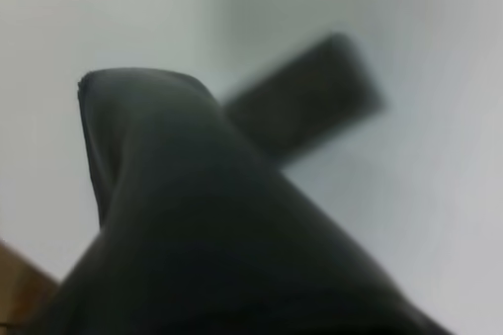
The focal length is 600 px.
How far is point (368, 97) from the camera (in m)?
0.360
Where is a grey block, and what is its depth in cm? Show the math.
Pixel: (308, 99)
Opposite edges: (282, 66), (325, 140)
Size in the image = sqrt((325 - 282)**2 + (140 - 66)**2) = 86 px
Physical size ~ 5.6 cm
Depth = focal length * physical size / size in the image = 600 * 5.6 / 86 = 39.1 cm
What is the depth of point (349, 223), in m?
0.363
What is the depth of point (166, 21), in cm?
43.3
